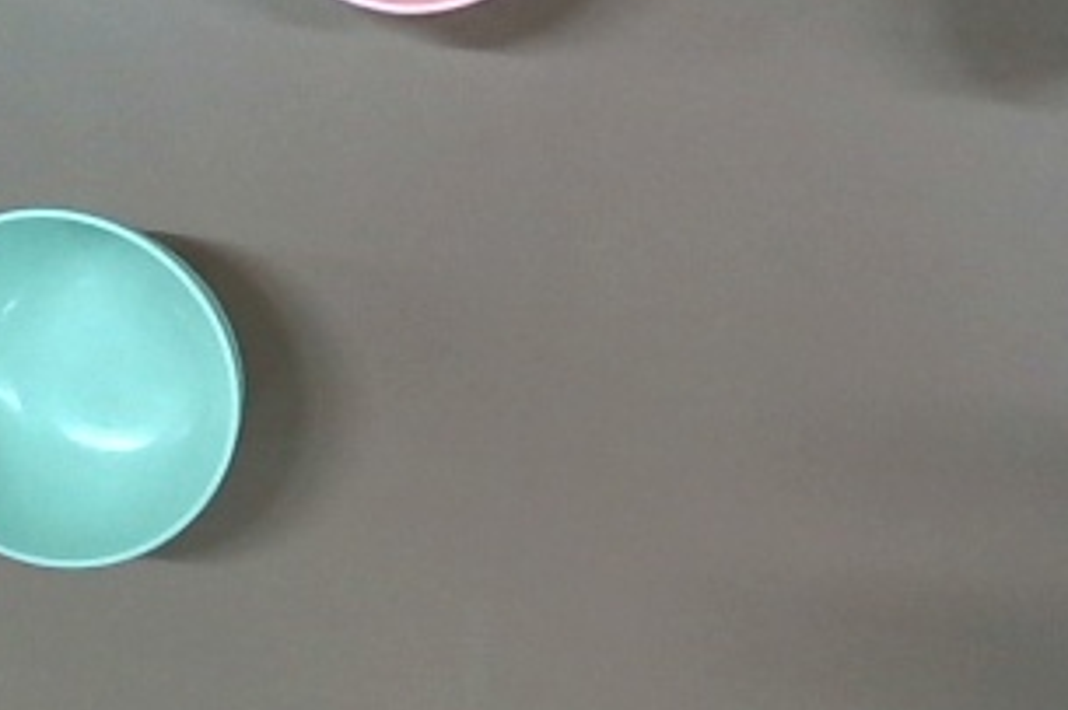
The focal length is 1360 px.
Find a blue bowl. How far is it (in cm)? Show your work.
Position in the image: (57, 365)
Endpoints: (59, 211), (59, 564)
Size in pixels = 564 − 211 = 353 px
Actual size ≈ 13.4 cm
Depth = focal length × actual size ÷ size in pixels = 1360 × 13.4 ÷ 353 = 51.6 cm
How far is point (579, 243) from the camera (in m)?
0.54
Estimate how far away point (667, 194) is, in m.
0.53
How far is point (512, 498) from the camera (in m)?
0.55
